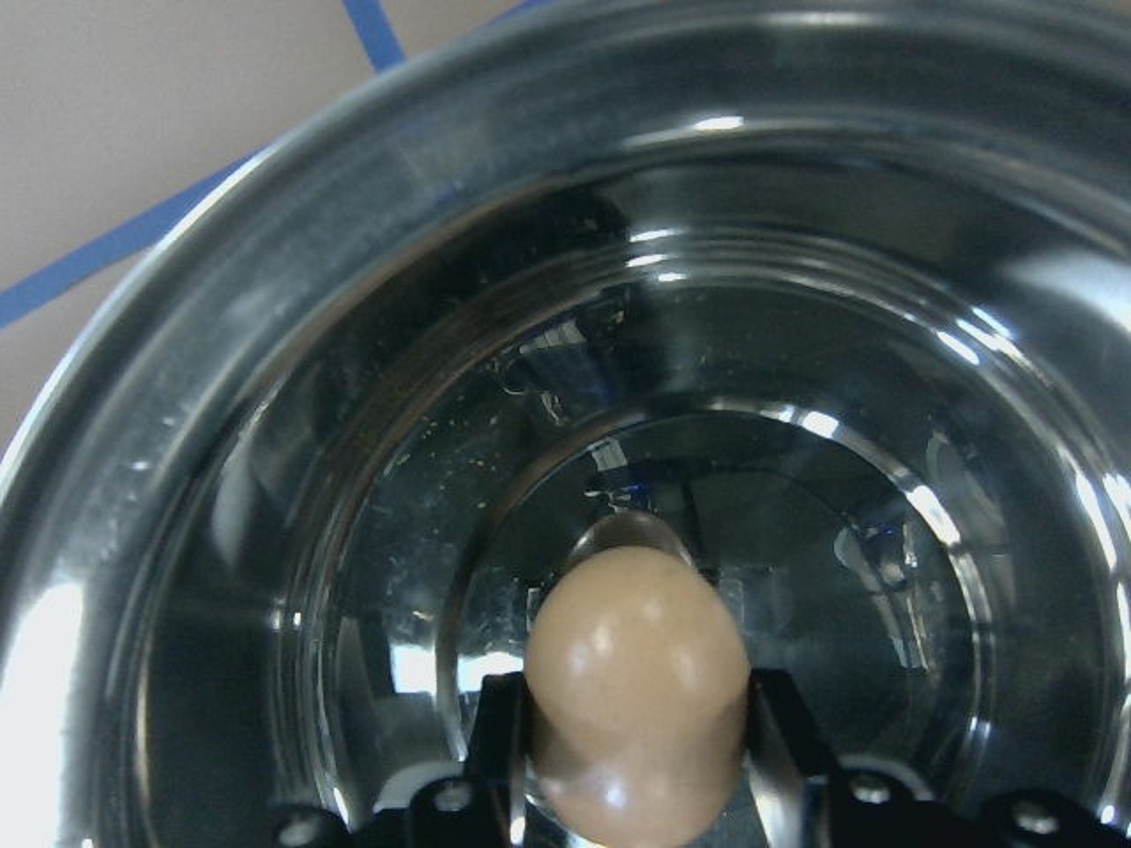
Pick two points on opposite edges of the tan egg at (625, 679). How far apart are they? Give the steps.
Actual size ≈ 3.8 cm
Edges: (525, 679), (748, 679)
Size in the image = 748 - 525 = 223 px
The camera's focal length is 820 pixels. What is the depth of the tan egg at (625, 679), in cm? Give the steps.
Depth = focal length × actual size / size in the image = 820 × 3.8 / 223 = 14.0 cm
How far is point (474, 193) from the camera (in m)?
0.126
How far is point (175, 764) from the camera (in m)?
0.138
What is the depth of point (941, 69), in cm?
11.8
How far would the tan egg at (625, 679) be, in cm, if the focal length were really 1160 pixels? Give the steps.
Depth = focal length × actual size / size in the image = 1160 × 3.8 / 223 = 19.8 cm
